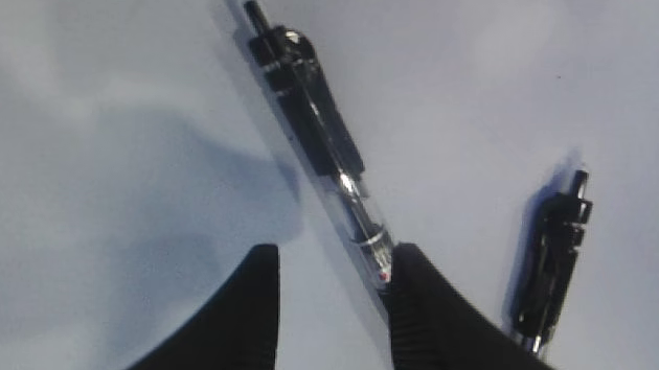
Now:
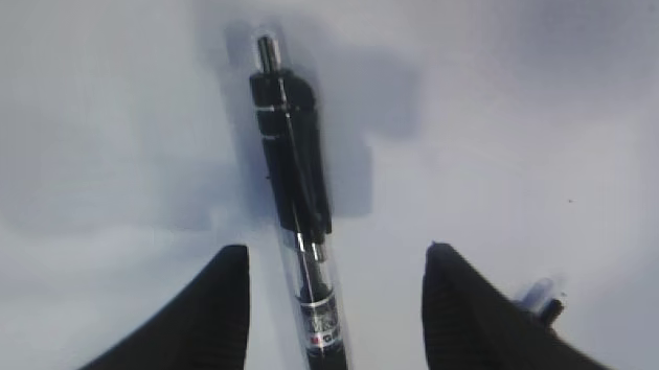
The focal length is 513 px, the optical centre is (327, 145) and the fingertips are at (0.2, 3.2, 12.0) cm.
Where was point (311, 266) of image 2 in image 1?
[357, 205]
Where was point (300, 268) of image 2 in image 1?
[347, 211]
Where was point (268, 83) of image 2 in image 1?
[266, 42]
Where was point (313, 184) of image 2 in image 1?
[333, 128]
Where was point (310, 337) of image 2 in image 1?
[377, 274]
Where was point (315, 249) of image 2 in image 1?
[356, 187]
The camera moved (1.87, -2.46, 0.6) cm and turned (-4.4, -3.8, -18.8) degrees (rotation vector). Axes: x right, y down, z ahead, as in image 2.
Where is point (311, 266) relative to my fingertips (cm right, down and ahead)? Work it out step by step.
Match in image 1: (357, 205)
Lens distortion: small
Corrected for the turn = (357, 205) rotated by (4.4, 3.8, 18.8) degrees = (376, 178)
Parallax in y = 178 - 266 = -88 px
Pixels from centre = 178 - 145 = 33 px
Depth = (focal length * move down - pixels from centre * move ahead) / parallax = (513 * (-2.46) - 33 * 0.6) / (-88) = (-1261.98 - 19.8) / (-88) = -1281.78 / (-88) = 14.6 cm
Right of the camera = (x - centre x) * depth / focal length = (311 - 327) * 14.6 / 513 = -0.5 cm
Down from the camera = (y - centre y) * depth / focal length = (266 - 145) * 14.6 / 513 = 3.4 cm
From the fingertips = (right, down, depth) - fingertips = (-0.5, 3.4, 14.6) - (0.2, 3.2, 12.0) = (-0.7, 0.2, 2.6) cm
Would the fingertips close on that exact spot? no
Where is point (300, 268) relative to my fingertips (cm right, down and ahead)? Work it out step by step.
Match in image 1: (347, 211)
Lens distortion: small
Corrected for the turn = (347, 211) rotated by (4.4, 3.8, 18.8) degrees = (364, 181)
Parallax in y = 181 - 268 = -87 px
Pixels from centre = 181 - 145 = 36 px
Depth = (focal length * move down - pixels from centre * move ahead) / parallax = (513 * (-2.46) - 36 * 0.6) / (-87) = (-1261.98 - 21.6) / (-87) = -1283.58 / (-87) = 14.8 cm
Right of the camera = (x - centre x) * depth / focal length = (300 - 327) * 14.8 / 513 = -0.8 cm
Down from the camera = (y - centre y) * depth / focal length = (268 - 145) * 14.8 / 513 = 3.5 cm
From the fingertips = (right, down, depth) - fingertips = (-0.8, 3.5, 14.8) - (0.2, 3.2, 12.0) = (-1.0, 0.3, 2.8) cm
Would the fingertips close on that exact spot? no
